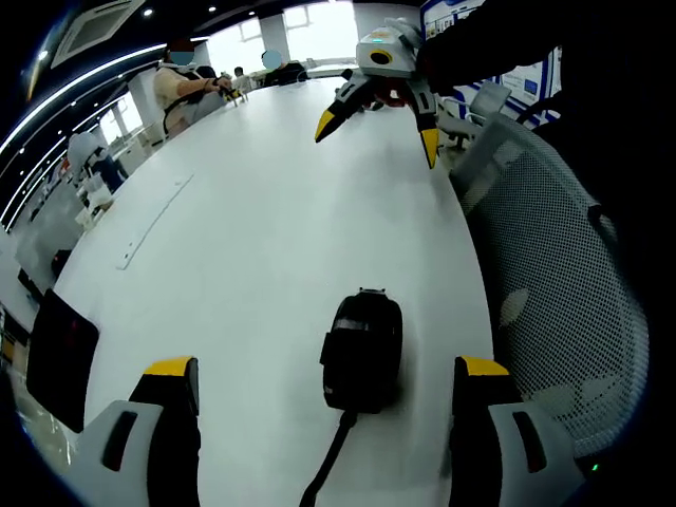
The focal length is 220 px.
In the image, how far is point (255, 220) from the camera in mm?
324

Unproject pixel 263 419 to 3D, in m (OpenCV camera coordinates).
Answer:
(-0.063, 0.151, 0.159)

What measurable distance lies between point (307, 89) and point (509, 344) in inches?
56.58

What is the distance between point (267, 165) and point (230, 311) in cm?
32.7

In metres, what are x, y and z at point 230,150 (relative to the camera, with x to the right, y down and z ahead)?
(-0.285, -0.297, 0.533)

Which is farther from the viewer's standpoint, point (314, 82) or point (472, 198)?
point (314, 82)

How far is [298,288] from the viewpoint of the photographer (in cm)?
24.5

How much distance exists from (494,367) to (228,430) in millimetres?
224

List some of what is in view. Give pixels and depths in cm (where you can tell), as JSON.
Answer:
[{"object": "tape measure", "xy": [362, 350], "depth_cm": 11.2}, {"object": "mesh chair", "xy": [549, 264]}]

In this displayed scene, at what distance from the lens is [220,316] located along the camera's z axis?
22.9 centimetres

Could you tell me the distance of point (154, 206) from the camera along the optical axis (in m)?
0.418

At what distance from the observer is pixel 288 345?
20.5 centimetres

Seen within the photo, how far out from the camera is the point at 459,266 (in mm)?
240

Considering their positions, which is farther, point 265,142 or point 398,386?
point 265,142

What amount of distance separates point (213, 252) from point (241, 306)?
0.108 m

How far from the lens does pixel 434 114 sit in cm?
21.4

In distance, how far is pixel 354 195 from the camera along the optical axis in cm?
33.5

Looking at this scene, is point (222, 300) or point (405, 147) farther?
point (405, 147)
